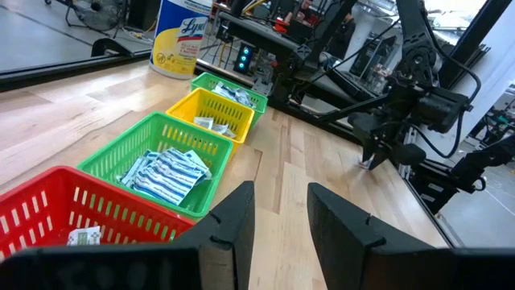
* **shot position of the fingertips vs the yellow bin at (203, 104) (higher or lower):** lower
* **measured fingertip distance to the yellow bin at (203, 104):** 42 cm
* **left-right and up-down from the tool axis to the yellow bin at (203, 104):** left by 12 cm and down by 4 cm
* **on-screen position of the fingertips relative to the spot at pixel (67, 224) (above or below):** above
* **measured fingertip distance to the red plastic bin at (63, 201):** 21 cm
